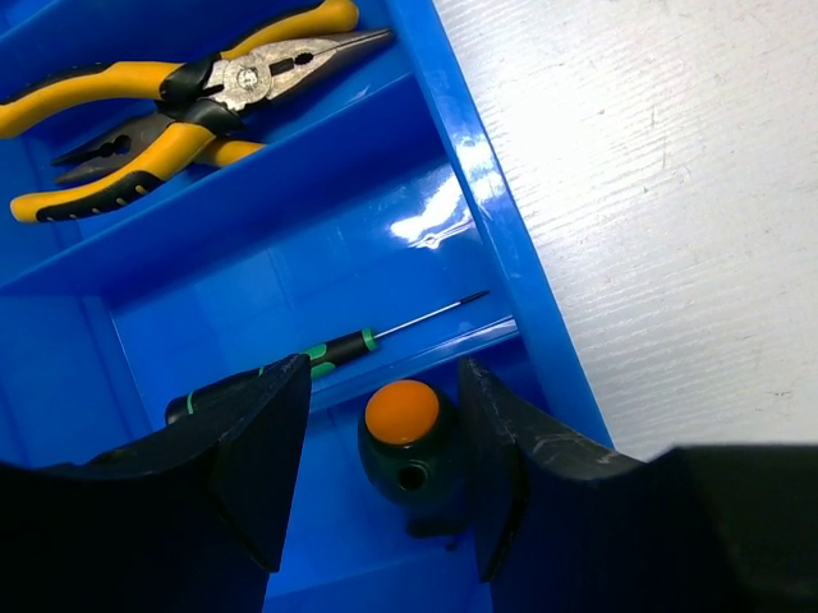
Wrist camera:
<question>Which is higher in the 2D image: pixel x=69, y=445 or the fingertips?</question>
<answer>the fingertips</answer>
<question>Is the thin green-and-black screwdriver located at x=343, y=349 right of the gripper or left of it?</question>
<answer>left</answer>
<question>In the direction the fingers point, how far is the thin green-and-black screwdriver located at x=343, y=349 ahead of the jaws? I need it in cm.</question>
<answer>3.5</answer>
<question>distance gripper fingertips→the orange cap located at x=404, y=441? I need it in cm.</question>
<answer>2.3</answer>
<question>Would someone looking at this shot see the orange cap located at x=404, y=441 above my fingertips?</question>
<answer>no</answer>
